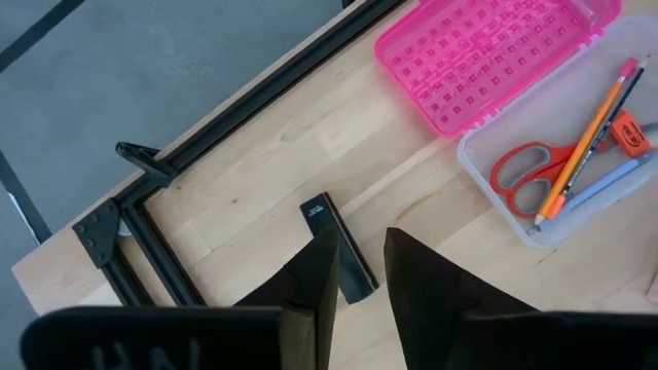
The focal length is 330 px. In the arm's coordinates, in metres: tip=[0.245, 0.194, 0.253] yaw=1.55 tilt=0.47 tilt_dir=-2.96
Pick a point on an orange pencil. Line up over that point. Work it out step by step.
Orange pencil: at (586, 134)
Spot straight below the gripper: (366, 230)
Offset right in the image ≈ 0.230 m
Offset up in the image ≈ 0.099 m
Image right, in the arm's axes = (cos(yaw), sin(yaw)) = (cos(1.55), sin(1.55)) = (0.021, 1.000)
Image up, in the arm's axes = (-sin(yaw), cos(yaw)) = (-1.000, 0.021)
Move = offset right × image right + offset up × image up = 0.230 × (0.021, 1.000) + 0.099 × (-1.000, 0.021) = (-0.094, 0.232) m
Target = tip + move = (0.245, 0.194) + (-0.094, 0.232) = (0.151, 0.426) m
Length of the move = √((-0.094)² + 0.232²) = 0.250 m
Lined up before the move (within 0.02 m)? 0.250 ≥ 0.02, so no
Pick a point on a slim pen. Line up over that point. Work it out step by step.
Slim pen: at (601, 180)
Spot straight below the gripper: (366, 230)
Offset right in the image ≈ 0.248 m
Offset up in the image ≈ 0.051 m
Image right, in the arm's axes = (cos(yaw), sin(yaw)) = (cos(1.55), sin(1.55)) = (0.021, 1.000)
Image up, in the arm's axes = (-sin(yaw), cos(yaw)) = (-1.000, 0.021)
Move = offset right × image right + offset up × image up = 0.248 × (0.021, 1.000) + 0.051 × (-1.000, 0.021) = (-0.046, 0.249) m
Target = tip + move = (0.245, 0.194) + (-0.046, 0.249) = (0.199, 0.443) m
Length of the move = √((-0.046)² + 0.249²) = 0.253 m
Lined up before the move (within 0.02 m)? 0.253 ≥ 0.02, so no
